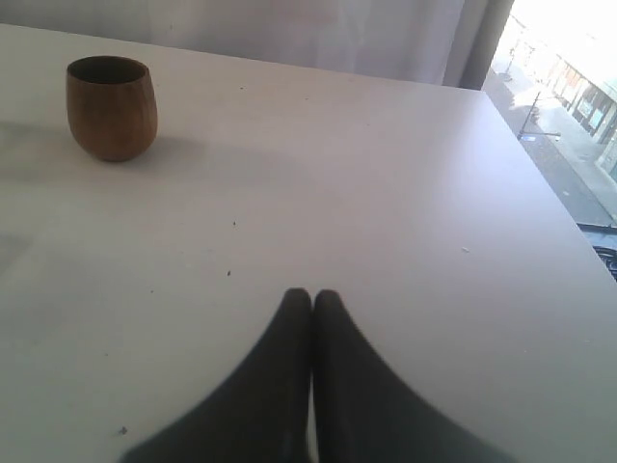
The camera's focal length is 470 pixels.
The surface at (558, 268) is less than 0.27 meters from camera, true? no
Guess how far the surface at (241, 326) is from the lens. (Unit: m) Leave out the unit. 0.308
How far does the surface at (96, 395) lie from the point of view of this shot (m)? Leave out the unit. 0.259
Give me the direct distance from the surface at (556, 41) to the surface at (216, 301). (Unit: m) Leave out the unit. 1.989
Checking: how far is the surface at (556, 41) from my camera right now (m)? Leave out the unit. 1.865
